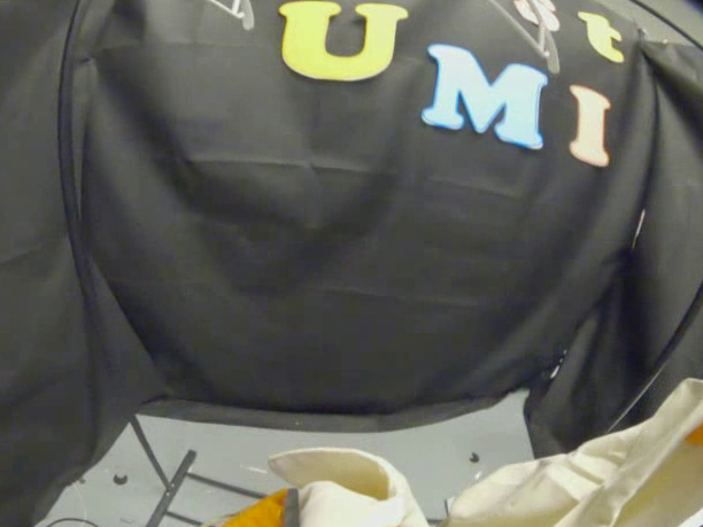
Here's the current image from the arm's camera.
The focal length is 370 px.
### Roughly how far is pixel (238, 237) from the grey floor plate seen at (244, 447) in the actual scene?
76.0cm

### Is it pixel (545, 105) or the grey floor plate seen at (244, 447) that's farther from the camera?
the grey floor plate seen at (244, 447)

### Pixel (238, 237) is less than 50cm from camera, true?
nope

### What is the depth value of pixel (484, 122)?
88.9cm

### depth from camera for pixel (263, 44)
76.6cm

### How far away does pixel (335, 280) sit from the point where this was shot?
102.8cm

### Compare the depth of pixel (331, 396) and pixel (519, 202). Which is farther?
pixel (331, 396)

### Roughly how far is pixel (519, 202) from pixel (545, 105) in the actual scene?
35.2cm

